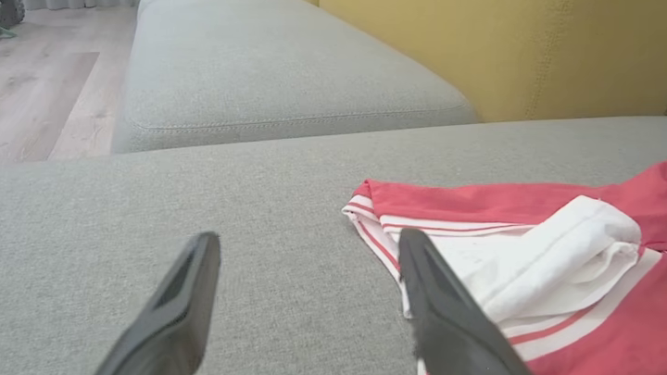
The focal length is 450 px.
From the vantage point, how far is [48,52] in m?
2.12

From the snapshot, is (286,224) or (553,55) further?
(553,55)

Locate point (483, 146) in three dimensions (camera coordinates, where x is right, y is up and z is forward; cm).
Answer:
(14.8, 4.0, 46.3)

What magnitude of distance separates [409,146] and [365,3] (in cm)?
88.1

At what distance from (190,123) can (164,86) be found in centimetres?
10.7

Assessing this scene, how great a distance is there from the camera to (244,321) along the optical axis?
24.1cm

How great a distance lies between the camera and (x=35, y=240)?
0.963 ft

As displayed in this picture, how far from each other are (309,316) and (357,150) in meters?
0.23

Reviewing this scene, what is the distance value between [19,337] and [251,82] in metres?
0.51

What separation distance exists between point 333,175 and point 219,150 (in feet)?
0.44

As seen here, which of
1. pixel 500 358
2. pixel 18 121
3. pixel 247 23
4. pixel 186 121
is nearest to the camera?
pixel 500 358

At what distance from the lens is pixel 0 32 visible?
2.34 metres

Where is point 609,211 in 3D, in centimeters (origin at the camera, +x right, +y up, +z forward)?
(16.4, -1.5, 27.7)

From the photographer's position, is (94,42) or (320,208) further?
(94,42)

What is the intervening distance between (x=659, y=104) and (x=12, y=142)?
1.55 m

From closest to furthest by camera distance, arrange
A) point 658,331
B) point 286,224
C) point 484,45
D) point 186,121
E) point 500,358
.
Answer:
1. point 500,358
2. point 658,331
3. point 286,224
4. point 186,121
5. point 484,45

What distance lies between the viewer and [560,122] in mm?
575

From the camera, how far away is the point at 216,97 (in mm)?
640

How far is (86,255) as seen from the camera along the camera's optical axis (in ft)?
0.93

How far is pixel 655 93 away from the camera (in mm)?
756

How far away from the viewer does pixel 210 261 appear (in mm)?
95

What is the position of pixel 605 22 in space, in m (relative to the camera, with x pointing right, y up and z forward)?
(0.381, 0.232, 0.660)

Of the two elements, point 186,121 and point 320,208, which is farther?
point 186,121
